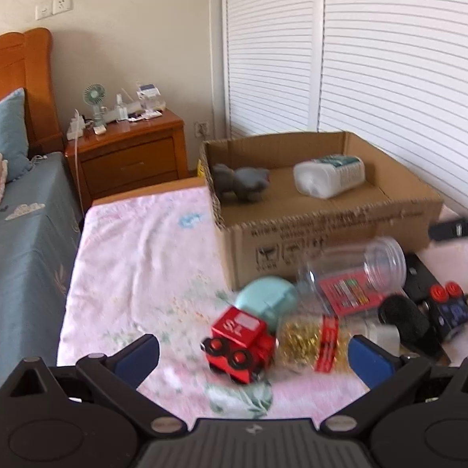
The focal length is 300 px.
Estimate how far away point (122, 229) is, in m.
0.375
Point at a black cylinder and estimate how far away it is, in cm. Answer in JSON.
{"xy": [404, 318], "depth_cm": 23.5}
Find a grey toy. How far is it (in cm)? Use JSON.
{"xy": [243, 183], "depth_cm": 35.2}
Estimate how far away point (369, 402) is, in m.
0.067
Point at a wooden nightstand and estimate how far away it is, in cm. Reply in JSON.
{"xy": [130, 151], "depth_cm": 100.0}
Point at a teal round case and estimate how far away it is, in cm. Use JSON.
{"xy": [267, 297], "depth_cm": 25.6}
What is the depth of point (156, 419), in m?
0.061
